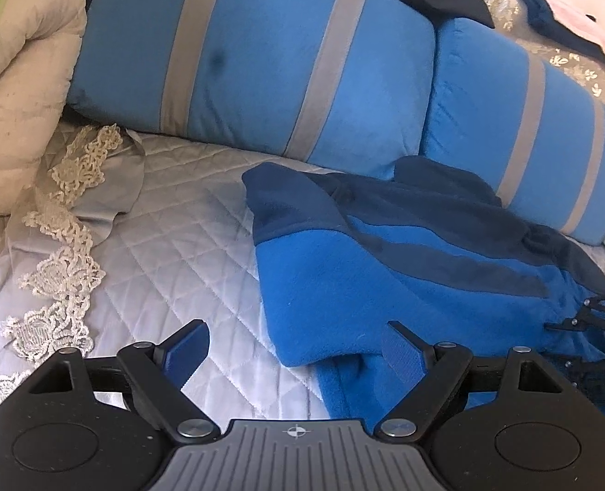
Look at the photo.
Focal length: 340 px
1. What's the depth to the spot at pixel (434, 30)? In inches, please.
approx. 17.4 inches
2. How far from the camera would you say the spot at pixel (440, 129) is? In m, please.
approx. 0.488 meters
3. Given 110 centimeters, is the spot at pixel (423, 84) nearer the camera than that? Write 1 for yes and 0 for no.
1
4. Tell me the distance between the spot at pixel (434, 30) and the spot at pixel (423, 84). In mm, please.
approx. 108 millimeters
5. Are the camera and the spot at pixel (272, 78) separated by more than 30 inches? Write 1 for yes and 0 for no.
0
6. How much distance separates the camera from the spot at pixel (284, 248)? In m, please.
approx. 0.279 meters
